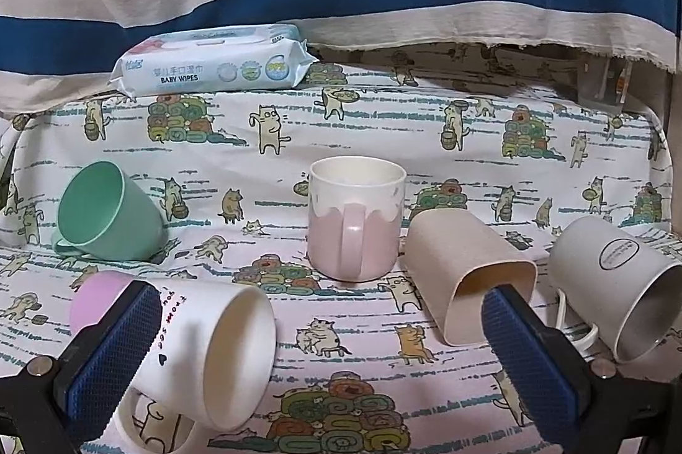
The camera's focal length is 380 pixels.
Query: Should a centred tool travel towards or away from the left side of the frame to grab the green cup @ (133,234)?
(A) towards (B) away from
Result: A
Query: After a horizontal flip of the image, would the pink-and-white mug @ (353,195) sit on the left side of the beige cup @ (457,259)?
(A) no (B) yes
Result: A
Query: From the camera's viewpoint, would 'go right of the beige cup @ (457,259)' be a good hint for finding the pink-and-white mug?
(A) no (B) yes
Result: A
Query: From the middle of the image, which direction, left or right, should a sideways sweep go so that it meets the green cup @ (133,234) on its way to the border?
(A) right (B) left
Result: B
